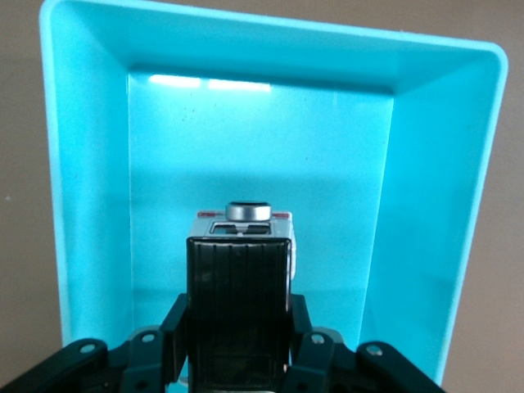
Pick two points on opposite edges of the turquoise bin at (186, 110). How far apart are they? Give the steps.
Physical size ≈ 24.1 cm
Edge pixels: (50, 166), (477, 211)
Apparent size = √((477 − 50)² + (211 − 166)²) = 429 px
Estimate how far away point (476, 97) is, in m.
0.19
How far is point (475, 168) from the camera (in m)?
0.19
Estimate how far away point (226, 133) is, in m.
0.26
